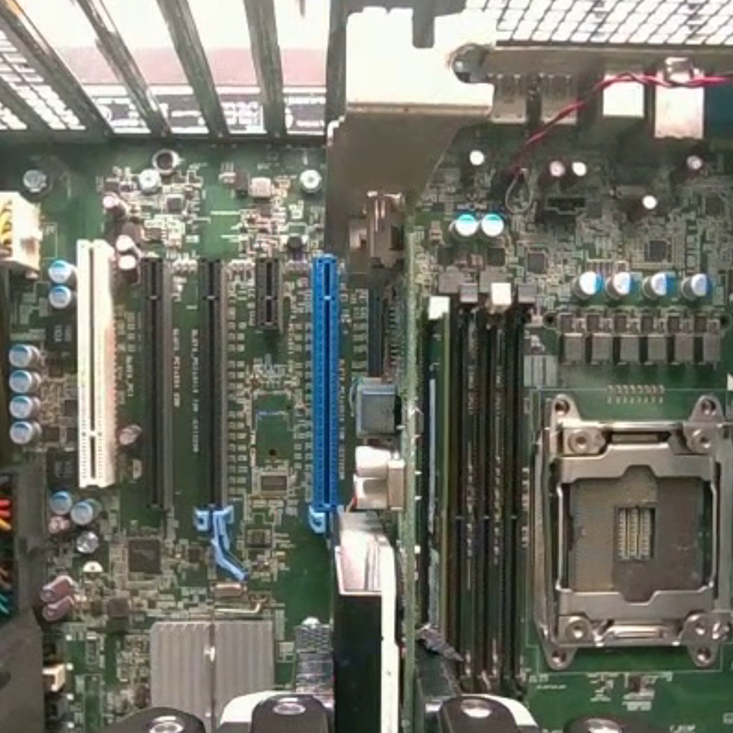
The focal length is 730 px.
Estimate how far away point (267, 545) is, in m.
0.269
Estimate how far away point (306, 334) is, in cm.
26.8
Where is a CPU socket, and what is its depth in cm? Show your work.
Location: (635, 508)
Edge pixels: (633, 422), (633, 645)
Size in the image = 645 − 422 = 223 px
Real size ≈ 8.3 cm
Distance = focal length × real size / size in the image = 730 × 8.3 / 223 = 27.2 cm
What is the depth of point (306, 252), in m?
0.267
